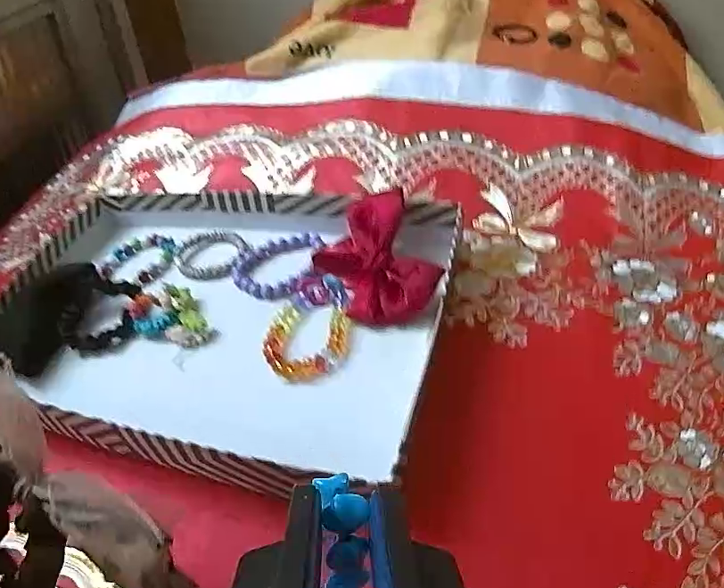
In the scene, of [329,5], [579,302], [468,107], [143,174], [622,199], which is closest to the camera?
[579,302]

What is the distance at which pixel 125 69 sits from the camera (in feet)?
2.693

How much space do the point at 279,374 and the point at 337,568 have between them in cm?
21.4

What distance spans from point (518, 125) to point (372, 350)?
0.877ft

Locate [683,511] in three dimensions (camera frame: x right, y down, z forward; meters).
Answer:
(0.165, 0.104, 0.228)

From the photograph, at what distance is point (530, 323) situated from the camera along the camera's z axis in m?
0.340

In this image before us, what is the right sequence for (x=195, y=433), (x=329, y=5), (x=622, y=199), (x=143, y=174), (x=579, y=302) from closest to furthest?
(x=195, y=433), (x=579, y=302), (x=622, y=199), (x=143, y=174), (x=329, y=5)

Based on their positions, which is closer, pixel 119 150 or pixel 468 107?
pixel 468 107

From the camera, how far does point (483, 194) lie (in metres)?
0.444

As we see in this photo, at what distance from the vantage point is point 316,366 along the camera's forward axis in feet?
1.055

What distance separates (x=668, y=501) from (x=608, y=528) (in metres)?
0.038

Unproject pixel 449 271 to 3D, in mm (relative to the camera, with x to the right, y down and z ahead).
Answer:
(53, -14, 330)

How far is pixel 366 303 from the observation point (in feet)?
1.118

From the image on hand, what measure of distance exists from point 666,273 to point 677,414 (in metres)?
0.131

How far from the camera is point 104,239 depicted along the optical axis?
464 millimetres

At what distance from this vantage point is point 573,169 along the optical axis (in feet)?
1.431

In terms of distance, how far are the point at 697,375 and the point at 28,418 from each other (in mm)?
353

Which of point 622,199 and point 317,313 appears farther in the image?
point 622,199

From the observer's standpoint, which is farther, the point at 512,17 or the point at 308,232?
the point at 512,17

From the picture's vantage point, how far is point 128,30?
0.790 metres

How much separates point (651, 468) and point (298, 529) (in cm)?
22.9

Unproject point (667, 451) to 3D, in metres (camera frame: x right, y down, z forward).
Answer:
(0.167, 0.080, 0.256)

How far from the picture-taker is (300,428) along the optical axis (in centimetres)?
29.2
